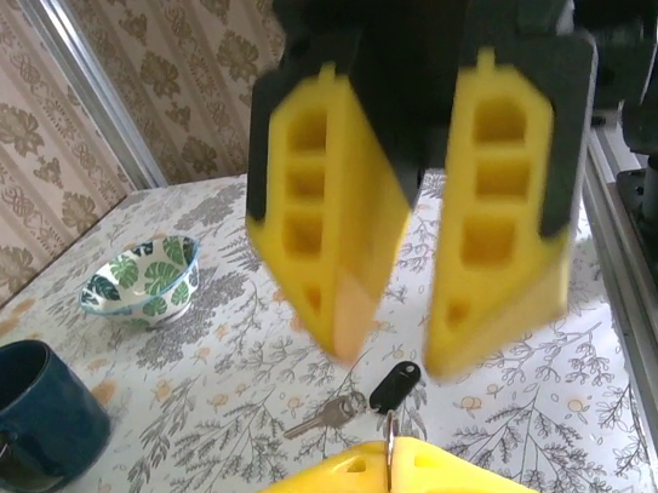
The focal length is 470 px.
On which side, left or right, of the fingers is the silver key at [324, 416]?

Left.

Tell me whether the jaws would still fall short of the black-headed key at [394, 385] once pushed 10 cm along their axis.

Yes.

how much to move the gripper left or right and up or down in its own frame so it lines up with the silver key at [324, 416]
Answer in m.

Left by 0.045 m; down by 0.162 m.

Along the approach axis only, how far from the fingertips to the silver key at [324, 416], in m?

Around 0.202 m.

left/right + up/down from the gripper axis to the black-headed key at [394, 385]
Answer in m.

Right by 0.006 m; down by 0.140 m.

